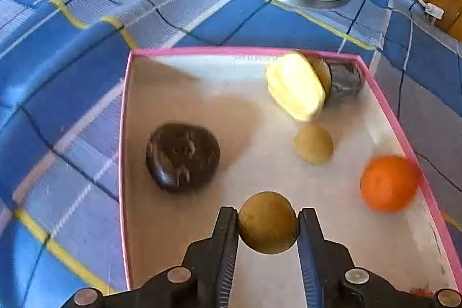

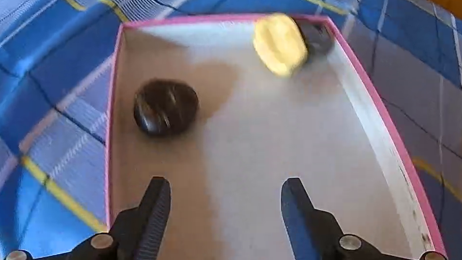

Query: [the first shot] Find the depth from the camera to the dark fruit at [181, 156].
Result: 16.5 cm.
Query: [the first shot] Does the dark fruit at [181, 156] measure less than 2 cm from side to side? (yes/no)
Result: No.
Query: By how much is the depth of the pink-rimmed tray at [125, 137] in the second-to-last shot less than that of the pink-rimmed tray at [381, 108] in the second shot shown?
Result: 3.8 cm.
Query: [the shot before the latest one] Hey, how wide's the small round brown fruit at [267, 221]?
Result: 2.3 cm.
